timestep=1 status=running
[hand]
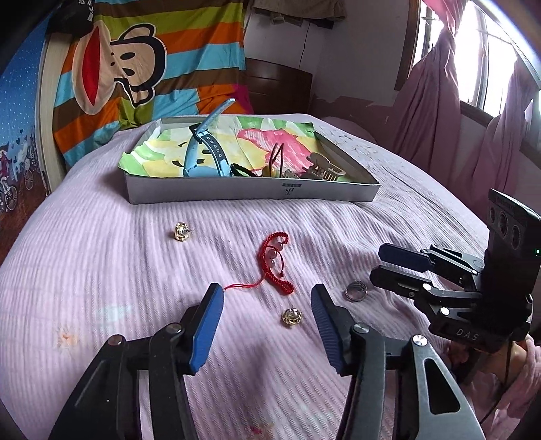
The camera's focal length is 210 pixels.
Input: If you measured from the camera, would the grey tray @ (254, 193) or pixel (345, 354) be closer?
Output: pixel (345, 354)
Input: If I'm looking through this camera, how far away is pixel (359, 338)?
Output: 6.9 cm
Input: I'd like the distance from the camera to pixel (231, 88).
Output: 114.4 cm
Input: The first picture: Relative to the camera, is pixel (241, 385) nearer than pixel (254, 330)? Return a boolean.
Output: true
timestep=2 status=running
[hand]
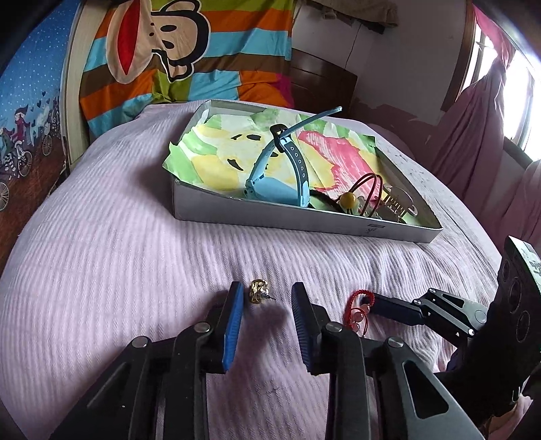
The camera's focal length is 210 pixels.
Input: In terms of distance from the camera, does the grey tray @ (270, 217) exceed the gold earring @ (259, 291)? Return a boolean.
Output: true
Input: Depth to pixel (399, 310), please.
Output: 13.4 cm
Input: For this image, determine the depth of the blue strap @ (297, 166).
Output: 15.3 cm
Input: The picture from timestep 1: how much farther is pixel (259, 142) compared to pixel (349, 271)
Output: 18.8 cm
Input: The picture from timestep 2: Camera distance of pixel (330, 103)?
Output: 141.3 cm
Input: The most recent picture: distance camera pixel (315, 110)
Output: 143.8 cm
